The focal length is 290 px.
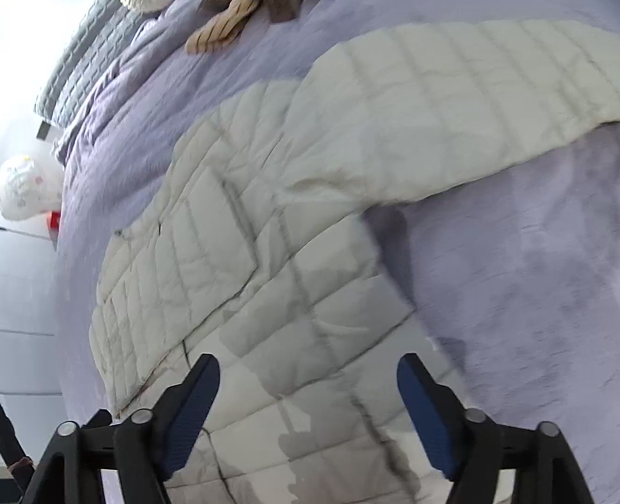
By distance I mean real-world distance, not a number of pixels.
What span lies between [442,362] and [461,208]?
0.289 ft

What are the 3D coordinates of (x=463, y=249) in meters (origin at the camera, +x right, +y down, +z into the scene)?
(0.088, -0.003, 0.148)

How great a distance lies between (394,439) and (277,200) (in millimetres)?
164

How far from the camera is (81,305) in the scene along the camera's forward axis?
1.618 ft

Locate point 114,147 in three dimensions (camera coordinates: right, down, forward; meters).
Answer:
(-0.550, -0.314, 0.634)

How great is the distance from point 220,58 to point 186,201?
1.048ft

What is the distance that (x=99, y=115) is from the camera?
790mm

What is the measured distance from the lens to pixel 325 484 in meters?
0.124

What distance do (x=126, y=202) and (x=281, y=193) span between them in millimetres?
400

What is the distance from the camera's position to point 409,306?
0.485 feet

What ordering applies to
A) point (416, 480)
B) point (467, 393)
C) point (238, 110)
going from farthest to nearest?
point (238, 110), point (467, 393), point (416, 480)

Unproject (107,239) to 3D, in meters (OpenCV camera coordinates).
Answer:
(-0.397, -0.035, 0.459)

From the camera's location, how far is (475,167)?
13.4 centimetres

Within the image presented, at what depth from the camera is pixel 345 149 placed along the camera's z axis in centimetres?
16.8

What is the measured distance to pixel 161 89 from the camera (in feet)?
1.788

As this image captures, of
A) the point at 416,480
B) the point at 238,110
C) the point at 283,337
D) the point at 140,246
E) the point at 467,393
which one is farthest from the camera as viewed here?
the point at 140,246

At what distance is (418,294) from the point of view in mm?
157

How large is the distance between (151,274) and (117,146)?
0.572 m

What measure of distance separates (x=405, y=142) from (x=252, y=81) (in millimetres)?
256

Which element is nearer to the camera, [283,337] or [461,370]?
[461,370]

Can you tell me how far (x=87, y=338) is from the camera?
44.6 centimetres

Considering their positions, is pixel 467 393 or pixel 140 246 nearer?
pixel 467 393
